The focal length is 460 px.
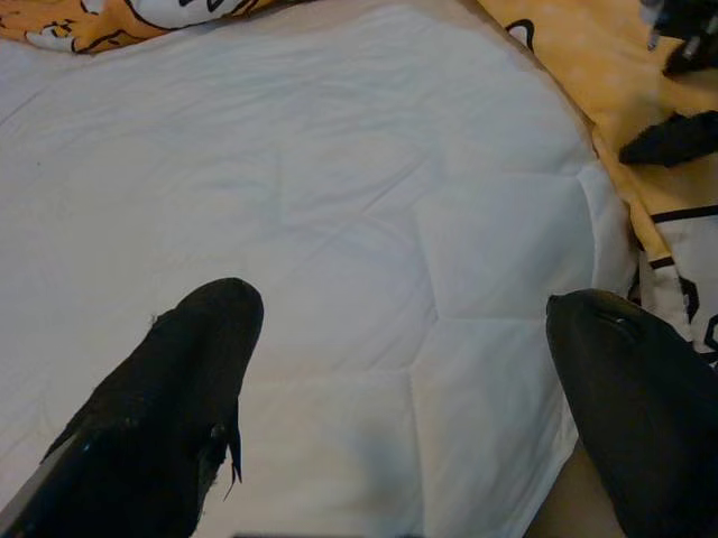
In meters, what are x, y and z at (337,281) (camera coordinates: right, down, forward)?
(-0.015, 0.009, 0.292)

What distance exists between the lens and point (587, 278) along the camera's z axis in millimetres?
306

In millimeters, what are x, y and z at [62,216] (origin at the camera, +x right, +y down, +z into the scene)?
(-263, -46, 399)

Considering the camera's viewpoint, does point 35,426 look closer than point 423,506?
No

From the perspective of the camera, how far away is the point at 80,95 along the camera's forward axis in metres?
0.535

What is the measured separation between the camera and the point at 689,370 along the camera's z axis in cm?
6.6

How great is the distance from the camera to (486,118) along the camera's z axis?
35.3 centimetres

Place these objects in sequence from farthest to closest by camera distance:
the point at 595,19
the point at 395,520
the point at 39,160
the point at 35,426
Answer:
the point at 39,160, the point at 595,19, the point at 35,426, the point at 395,520

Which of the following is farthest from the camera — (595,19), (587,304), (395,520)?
(595,19)

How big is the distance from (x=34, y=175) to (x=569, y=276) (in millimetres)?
498

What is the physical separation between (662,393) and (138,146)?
0.473 m

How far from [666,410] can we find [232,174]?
36.2cm

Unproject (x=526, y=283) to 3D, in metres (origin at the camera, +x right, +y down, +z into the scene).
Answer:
(0.105, 0.009, 0.287)

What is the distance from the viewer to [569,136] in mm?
339

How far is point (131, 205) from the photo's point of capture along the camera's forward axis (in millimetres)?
385

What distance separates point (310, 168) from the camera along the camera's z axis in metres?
0.362

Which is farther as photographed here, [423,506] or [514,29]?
[514,29]

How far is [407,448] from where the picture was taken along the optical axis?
24.1cm

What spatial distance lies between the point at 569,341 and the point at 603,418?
0.017m

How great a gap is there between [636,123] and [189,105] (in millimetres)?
400

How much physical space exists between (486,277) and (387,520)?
0.149 m

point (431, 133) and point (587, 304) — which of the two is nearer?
point (587, 304)

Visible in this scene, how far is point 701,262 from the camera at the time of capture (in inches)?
11.70
